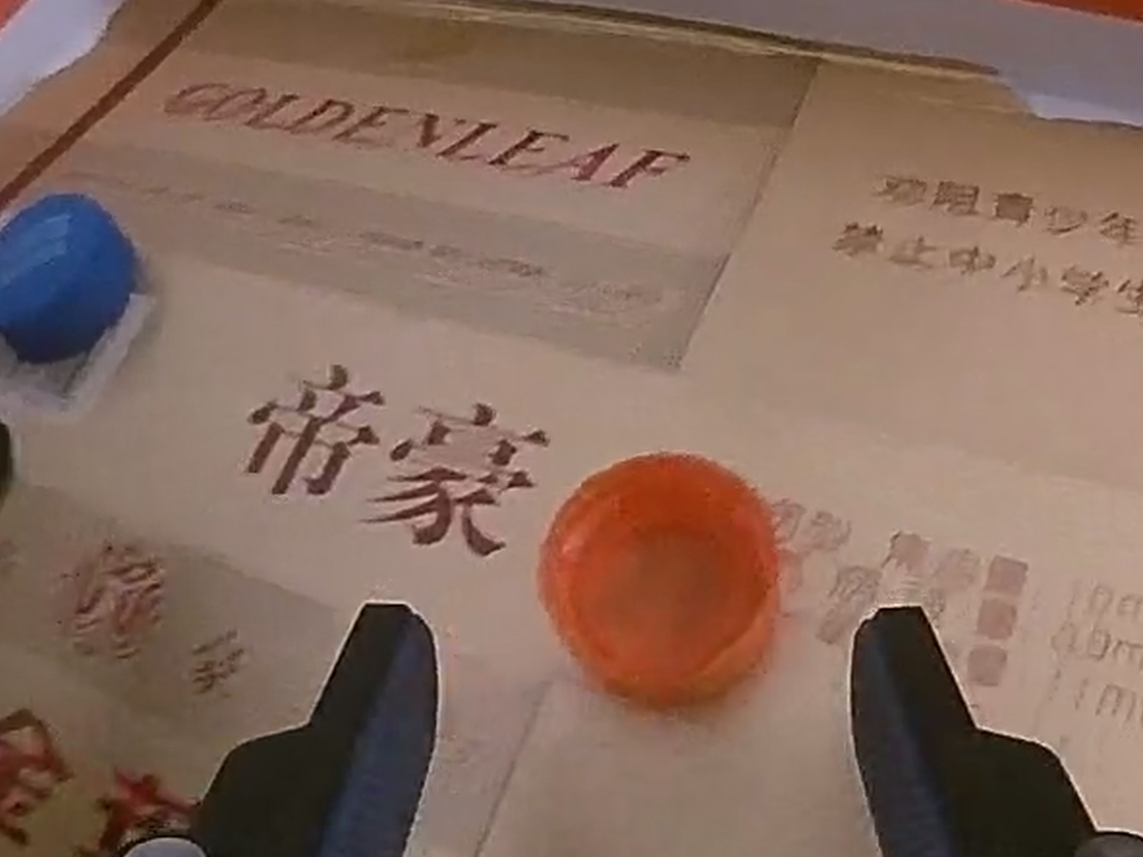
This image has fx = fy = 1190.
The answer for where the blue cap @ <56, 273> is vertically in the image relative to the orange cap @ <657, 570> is up.
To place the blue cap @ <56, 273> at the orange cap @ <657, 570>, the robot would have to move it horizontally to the right in the image.
